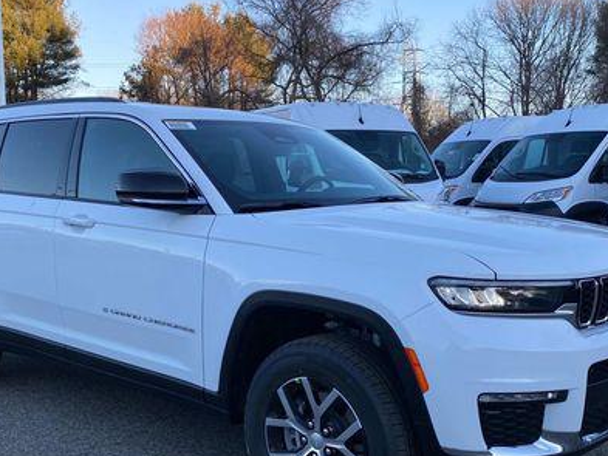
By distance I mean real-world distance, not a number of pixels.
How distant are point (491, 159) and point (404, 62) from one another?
78.2 ft

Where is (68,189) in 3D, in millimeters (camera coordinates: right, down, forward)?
(-1330, -217, 4353)

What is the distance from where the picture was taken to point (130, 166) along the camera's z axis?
13.3 feet

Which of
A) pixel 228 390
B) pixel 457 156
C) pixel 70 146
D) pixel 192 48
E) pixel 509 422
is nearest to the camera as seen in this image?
pixel 509 422

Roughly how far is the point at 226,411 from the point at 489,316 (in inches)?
54.5

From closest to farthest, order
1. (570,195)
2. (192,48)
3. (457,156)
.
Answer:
(570,195)
(457,156)
(192,48)

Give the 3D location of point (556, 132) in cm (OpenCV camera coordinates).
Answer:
(396, -150, 1228)

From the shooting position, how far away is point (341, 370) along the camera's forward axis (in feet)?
9.82

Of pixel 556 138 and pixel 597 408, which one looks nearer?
pixel 597 408

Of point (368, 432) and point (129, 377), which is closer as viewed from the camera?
point (368, 432)

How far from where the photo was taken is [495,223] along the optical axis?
3481 mm

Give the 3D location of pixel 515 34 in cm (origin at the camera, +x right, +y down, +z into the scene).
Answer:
(1147, -1044, 4270)

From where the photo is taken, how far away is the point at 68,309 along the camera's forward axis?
4239mm

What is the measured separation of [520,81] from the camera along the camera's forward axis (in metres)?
42.6

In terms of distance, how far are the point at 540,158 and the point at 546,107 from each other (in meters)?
30.7

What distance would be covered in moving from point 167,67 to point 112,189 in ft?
131

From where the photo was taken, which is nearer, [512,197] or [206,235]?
[206,235]

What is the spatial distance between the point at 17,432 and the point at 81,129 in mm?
1828

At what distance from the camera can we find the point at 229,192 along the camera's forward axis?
3674 millimetres

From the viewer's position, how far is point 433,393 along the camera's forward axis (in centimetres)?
278

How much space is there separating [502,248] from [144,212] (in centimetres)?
178

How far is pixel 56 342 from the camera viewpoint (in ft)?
14.3

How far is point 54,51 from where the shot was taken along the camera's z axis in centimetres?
4392
